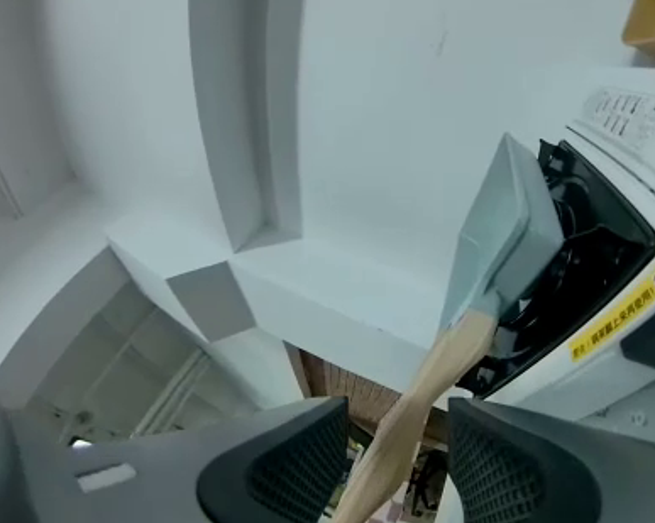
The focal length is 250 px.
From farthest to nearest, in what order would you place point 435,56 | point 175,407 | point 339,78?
point 175,407 > point 339,78 > point 435,56

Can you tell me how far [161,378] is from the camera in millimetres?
2694

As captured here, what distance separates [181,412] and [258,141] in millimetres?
3645

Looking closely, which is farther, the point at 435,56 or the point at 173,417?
the point at 173,417

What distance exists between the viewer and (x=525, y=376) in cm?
12.3

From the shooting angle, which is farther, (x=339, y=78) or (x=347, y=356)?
(x=347, y=356)

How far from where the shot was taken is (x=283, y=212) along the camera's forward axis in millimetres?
852

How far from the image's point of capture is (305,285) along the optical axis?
0.739 metres

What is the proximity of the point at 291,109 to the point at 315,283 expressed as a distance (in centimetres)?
46.5

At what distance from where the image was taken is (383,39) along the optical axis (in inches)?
15.38

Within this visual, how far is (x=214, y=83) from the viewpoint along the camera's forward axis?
1.680 ft

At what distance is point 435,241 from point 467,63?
1.350ft

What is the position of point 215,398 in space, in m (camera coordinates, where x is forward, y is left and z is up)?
(3.566, 1.772, -2.020)

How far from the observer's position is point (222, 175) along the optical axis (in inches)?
26.17

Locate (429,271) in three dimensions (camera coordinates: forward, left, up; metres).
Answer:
(0.688, -0.290, -0.028)

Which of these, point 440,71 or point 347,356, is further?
point 347,356

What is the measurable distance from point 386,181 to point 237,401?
467.5cm

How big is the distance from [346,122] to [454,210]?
12.68 inches

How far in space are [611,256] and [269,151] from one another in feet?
2.527

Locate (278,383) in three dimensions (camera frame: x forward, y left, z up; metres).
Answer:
(2.059, 0.446, -1.017)

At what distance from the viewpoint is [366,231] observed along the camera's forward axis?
0.720 meters

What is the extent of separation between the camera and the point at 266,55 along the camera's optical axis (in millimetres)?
526

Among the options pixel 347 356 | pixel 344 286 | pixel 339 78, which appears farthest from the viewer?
pixel 347 356
